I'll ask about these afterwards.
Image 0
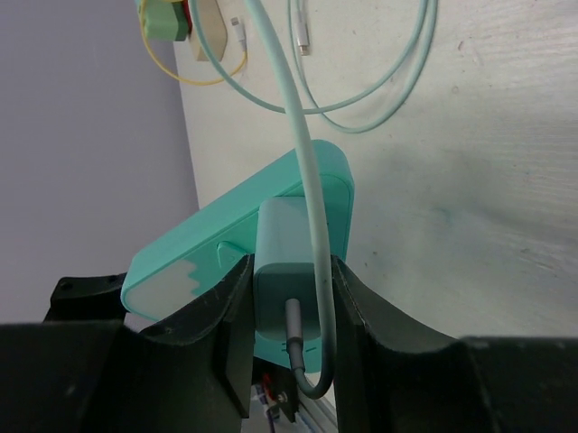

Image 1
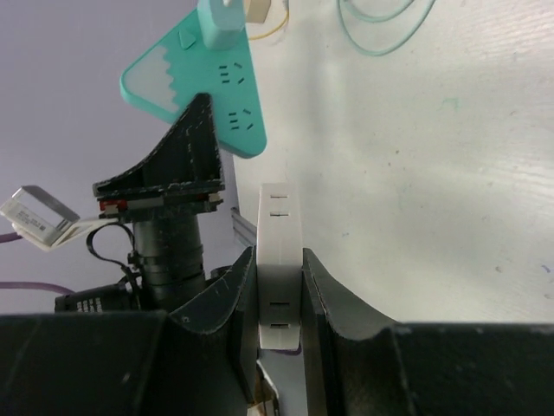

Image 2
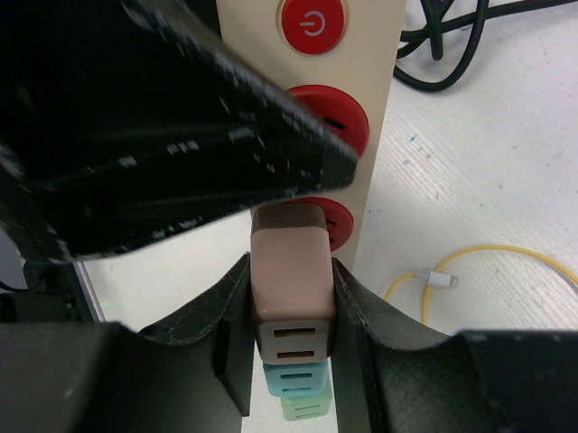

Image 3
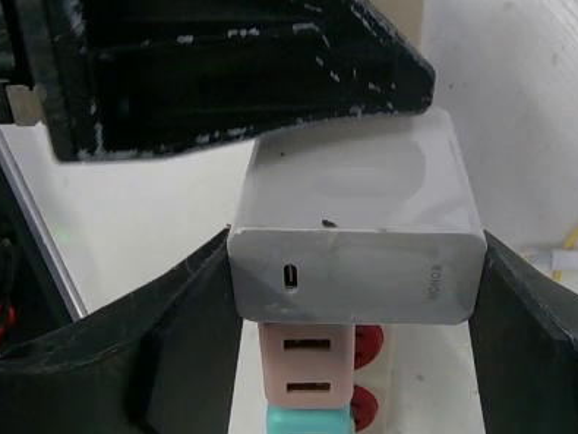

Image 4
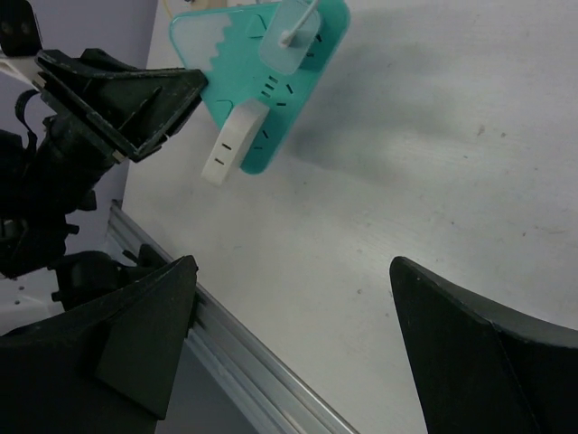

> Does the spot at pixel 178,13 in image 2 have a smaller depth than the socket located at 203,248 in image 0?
yes
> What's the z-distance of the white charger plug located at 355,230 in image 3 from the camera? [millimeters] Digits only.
119
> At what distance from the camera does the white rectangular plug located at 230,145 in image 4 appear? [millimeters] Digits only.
240
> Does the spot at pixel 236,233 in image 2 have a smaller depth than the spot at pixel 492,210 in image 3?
no
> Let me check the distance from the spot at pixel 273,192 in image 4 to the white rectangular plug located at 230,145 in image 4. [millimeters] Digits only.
161
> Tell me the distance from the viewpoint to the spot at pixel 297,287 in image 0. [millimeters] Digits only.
120
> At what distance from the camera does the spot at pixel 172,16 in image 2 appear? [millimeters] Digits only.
64
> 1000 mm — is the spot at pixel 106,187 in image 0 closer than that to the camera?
yes
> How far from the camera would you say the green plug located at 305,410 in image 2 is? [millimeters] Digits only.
169
